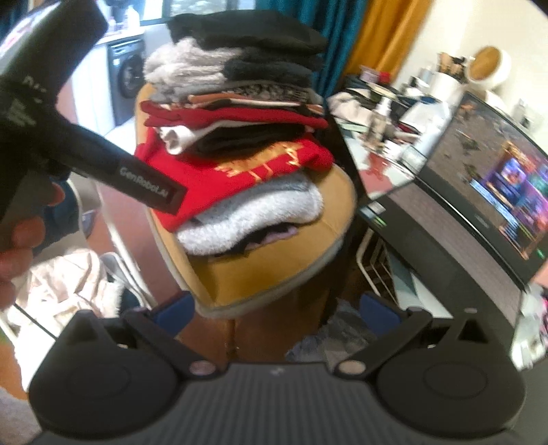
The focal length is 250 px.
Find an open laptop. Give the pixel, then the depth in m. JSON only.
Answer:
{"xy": [480, 192], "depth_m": 0.381}

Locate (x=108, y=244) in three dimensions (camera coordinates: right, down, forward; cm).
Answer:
(-86.4, 5.7, 108.8)

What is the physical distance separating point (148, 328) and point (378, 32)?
1.207 m

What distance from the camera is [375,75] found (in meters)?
0.779

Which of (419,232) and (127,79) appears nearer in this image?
(419,232)

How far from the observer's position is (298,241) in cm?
70.8

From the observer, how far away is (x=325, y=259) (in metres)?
0.701

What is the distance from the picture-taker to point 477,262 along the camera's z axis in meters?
0.344

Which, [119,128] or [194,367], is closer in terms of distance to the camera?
[194,367]

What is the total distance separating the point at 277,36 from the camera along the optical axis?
0.388 m

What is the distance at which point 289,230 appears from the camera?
2.321 feet

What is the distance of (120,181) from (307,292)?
3.427 feet

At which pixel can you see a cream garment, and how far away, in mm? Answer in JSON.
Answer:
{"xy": [69, 284], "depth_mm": 431}

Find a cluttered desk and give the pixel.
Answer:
(394,103)

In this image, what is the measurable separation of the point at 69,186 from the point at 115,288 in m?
0.252

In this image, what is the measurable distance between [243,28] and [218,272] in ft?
1.771

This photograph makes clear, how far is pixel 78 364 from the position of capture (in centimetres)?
4.5

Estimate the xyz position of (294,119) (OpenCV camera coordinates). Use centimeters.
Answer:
(3.5, -25.6, 53.3)

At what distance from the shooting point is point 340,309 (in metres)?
0.867

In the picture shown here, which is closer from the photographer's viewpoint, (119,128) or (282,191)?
(282,191)
